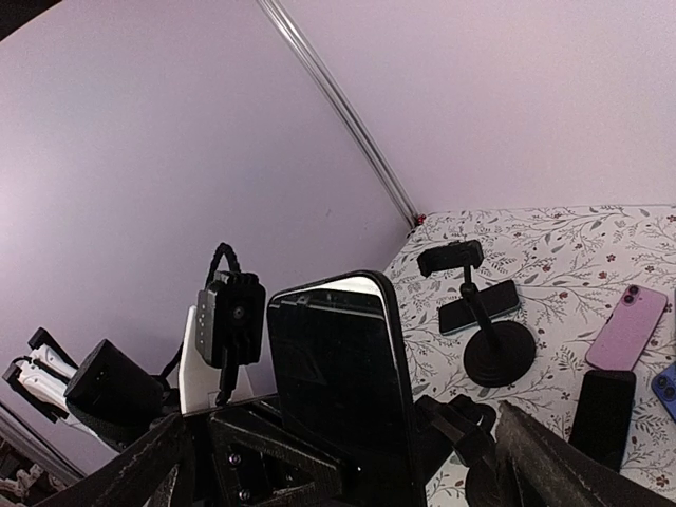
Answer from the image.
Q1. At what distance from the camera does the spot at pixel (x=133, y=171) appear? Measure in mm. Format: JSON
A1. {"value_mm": 590}

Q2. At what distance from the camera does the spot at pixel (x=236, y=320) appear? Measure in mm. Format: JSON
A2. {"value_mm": 191}

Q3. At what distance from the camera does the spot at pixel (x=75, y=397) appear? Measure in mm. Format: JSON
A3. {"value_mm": 179}

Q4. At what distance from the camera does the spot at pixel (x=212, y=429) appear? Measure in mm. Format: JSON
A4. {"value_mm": 161}

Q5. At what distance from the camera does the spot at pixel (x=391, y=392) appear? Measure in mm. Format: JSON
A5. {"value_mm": 123}

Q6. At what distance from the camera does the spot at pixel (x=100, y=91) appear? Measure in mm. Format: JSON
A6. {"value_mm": 534}

